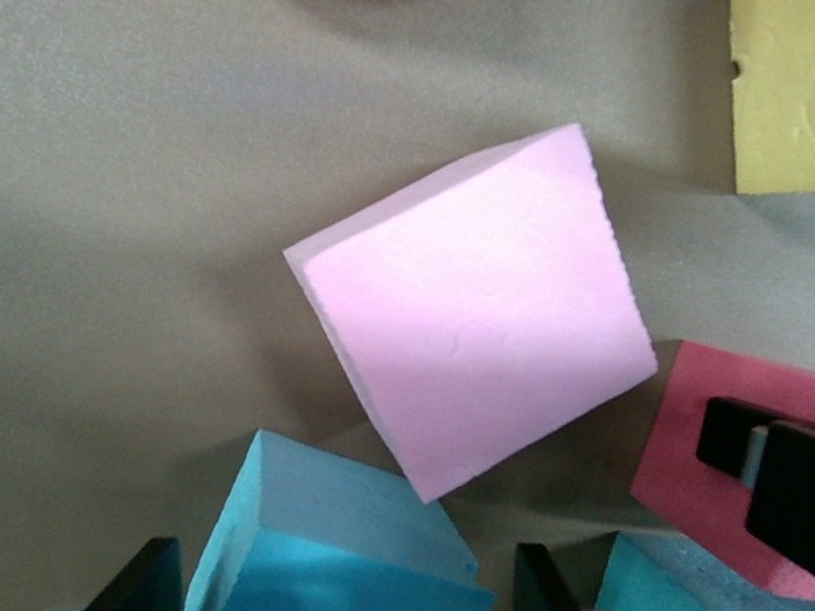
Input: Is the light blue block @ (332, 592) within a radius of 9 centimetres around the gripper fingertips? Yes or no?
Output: Yes.
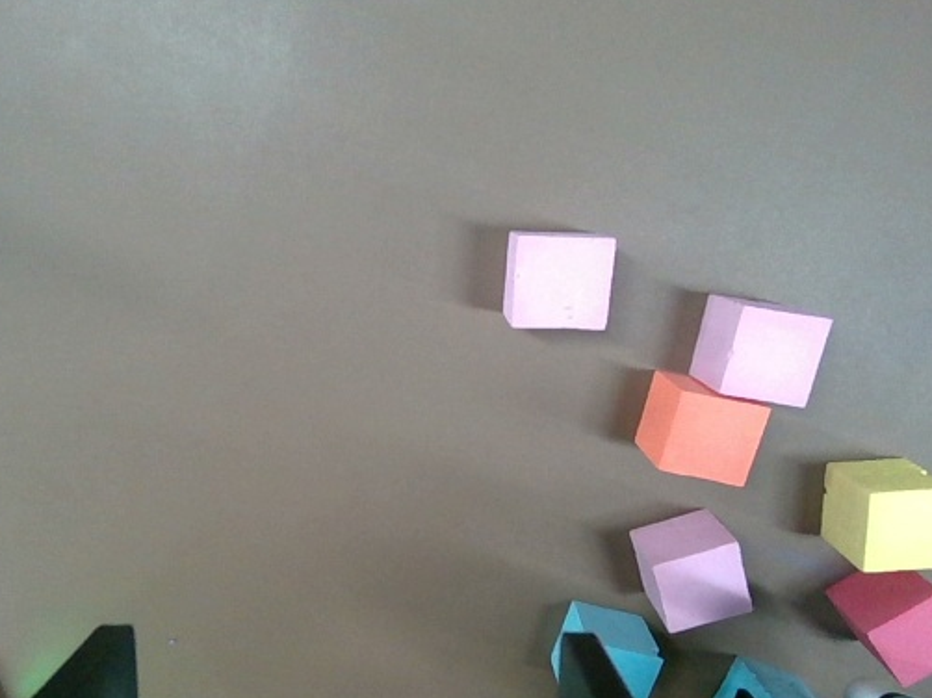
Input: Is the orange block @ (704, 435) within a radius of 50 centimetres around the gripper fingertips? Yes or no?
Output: Yes.
